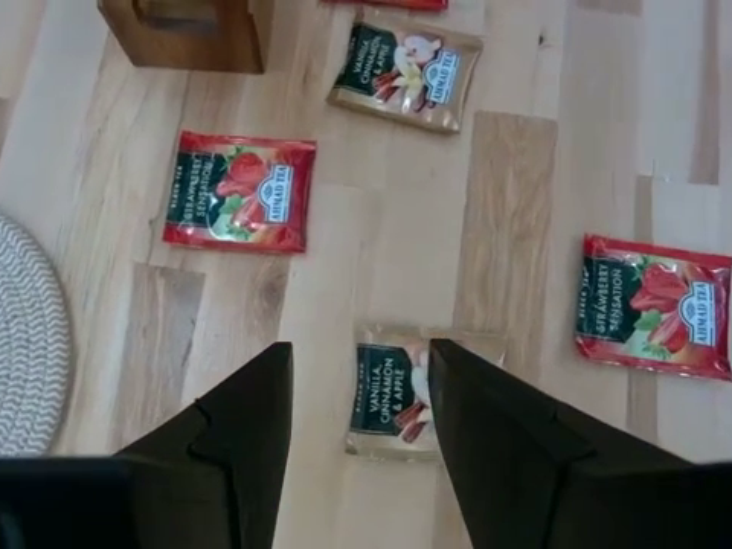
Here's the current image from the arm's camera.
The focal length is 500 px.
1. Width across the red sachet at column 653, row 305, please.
Roughly 7.4 centimetres.
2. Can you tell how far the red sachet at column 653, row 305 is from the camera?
The depth is 24.8 centimetres.
